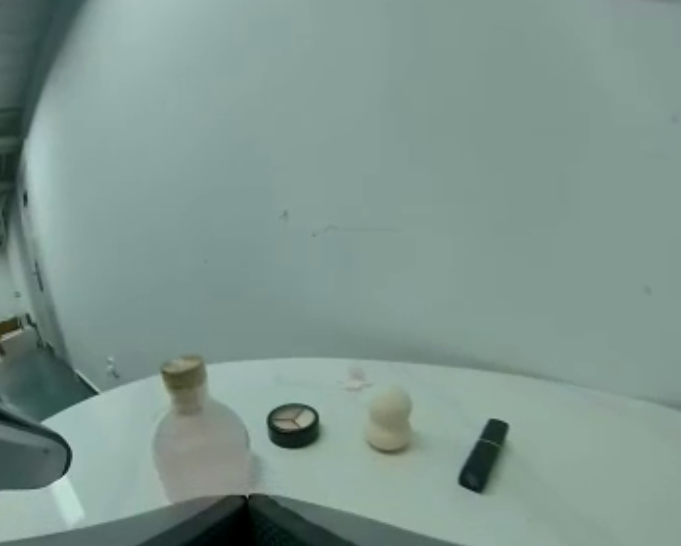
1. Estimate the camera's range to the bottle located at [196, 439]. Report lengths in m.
0.161m
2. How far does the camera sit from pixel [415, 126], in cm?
41.3cm
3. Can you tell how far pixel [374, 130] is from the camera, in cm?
44.0cm
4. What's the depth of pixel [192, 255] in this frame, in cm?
68.4cm
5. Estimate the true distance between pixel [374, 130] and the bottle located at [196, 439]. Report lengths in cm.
44.5cm
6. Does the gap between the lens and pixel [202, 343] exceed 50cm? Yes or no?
Yes
